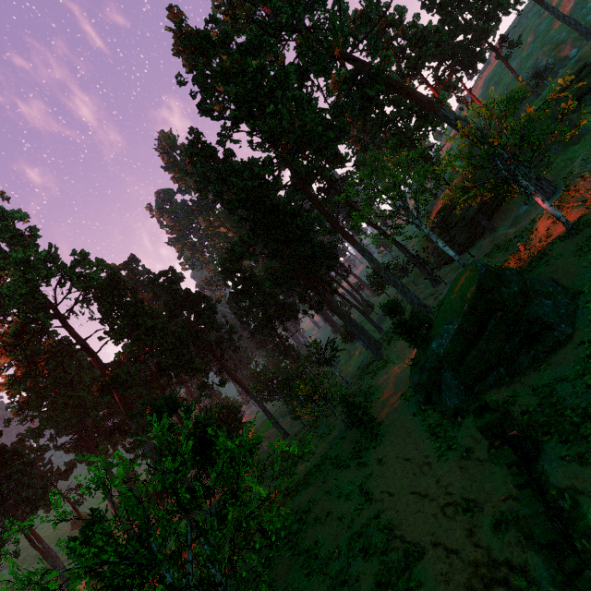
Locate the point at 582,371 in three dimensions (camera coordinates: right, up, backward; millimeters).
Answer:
(11833, -3144, -12195)

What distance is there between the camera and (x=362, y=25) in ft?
113

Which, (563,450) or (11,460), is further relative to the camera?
(11,460)

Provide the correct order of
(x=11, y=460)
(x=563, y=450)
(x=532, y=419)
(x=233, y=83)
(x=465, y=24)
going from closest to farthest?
(x=563, y=450)
(x=532, y=419)
(x=233, y=83)
(x=11, y=460)
(x=465, y=24)

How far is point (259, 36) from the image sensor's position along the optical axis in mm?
32688

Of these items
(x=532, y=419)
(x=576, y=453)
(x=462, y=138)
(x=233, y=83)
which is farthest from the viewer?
(x=233, y=83)

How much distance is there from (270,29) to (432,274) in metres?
32.6

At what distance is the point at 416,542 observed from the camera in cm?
1154

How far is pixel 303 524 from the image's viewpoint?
17578 millimetres

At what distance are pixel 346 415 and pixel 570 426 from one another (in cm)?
1203

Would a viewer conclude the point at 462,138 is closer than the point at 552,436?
No

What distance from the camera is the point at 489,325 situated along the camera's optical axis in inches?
593

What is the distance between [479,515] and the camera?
35.6 ft

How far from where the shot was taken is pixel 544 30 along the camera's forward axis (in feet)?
183

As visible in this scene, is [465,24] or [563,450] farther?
[465,24]

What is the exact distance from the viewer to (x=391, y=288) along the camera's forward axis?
6431 centimetres

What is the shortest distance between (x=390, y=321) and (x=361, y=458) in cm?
2535

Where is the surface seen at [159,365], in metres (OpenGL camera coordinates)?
(-17.31, -8.86, -37.56)

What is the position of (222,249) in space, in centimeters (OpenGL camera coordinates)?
(-1840, 1146, -7406)

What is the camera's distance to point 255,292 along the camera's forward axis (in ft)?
148

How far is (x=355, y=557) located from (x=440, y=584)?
4.64 meters

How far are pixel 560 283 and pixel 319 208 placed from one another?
75.3 ft

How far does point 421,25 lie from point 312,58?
26.9m
